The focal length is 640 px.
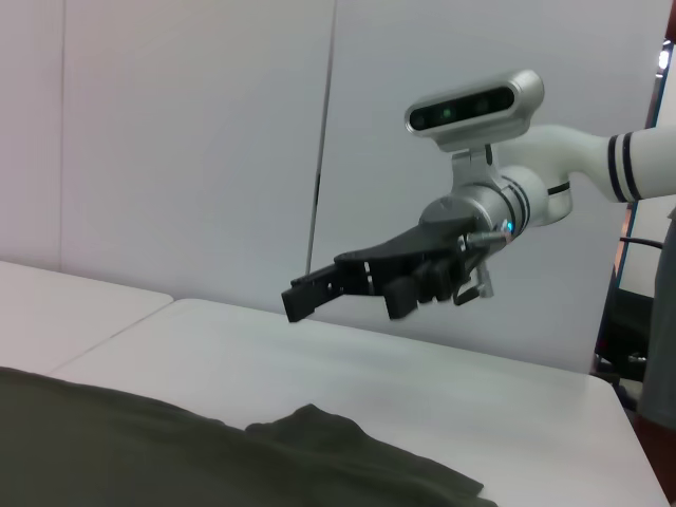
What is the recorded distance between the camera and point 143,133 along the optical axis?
0.906 metres

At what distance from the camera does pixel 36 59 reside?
0.915m

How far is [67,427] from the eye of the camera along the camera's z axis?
1.829ft

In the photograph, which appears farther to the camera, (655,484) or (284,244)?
(284,244)

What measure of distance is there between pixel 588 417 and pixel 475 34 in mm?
464

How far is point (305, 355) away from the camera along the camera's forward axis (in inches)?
30.56

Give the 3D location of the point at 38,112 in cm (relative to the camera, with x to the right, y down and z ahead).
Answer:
(-41.9, -20.9, 93.2)

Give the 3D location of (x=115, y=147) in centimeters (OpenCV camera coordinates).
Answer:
(-30.5, -15.7, 91.9)

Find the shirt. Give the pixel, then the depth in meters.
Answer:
(160, 445), 0.543 meters

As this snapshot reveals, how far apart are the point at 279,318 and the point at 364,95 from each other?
12.67 inches

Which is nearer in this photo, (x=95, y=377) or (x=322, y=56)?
(x=95, y=377)

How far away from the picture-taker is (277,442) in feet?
1.845

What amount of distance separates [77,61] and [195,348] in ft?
1.474

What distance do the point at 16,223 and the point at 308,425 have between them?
2.064 ft

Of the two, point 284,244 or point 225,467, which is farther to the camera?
point 284,244

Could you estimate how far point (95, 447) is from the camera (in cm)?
53.2

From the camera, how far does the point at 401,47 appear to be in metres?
0.808

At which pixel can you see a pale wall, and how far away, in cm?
[191,138], 89.3 cm

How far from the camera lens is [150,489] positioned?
1.586ft
